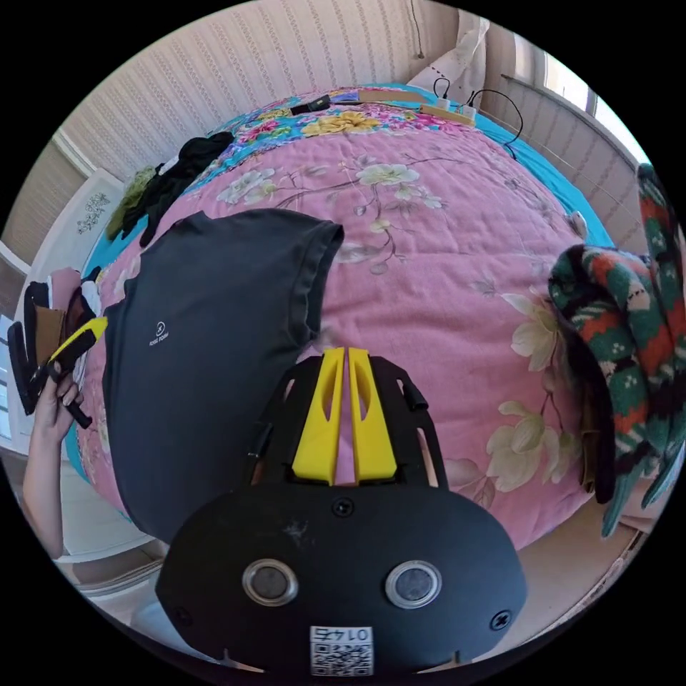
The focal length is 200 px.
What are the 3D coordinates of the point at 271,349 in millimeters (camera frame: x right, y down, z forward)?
(-72, -1, 191)

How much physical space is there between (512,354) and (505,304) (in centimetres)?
5.2

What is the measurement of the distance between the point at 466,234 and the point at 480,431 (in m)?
0.217

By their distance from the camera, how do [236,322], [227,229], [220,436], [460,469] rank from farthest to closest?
[227,229] > [236,322] > [220,436] > [460,469]

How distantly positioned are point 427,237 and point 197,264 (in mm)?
323

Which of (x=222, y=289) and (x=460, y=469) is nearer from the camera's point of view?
(x=460, y=469)

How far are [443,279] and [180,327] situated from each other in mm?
335

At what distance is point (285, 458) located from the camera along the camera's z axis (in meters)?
0.061

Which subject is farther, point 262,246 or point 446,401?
point 262,246

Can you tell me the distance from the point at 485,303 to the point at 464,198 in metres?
0.171

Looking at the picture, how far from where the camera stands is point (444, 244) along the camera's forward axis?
0.628ft

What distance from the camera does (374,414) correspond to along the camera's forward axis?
7.7 centimetres

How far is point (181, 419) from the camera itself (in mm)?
189

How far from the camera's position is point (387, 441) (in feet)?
0.220

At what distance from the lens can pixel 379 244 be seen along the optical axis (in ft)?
0.663

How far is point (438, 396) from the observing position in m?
0.158

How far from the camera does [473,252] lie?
185 mm

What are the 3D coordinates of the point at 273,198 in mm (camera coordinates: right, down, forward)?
(-108, -231, 242)

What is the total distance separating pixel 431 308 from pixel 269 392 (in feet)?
0.563

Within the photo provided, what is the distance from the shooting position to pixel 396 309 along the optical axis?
0.589 ft

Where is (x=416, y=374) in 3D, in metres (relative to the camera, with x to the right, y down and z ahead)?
(0.062, 0.020, 0.164)

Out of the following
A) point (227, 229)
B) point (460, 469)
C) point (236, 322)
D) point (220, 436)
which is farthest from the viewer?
point (227, 229)

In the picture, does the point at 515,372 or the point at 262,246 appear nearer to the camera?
the point at 515,372
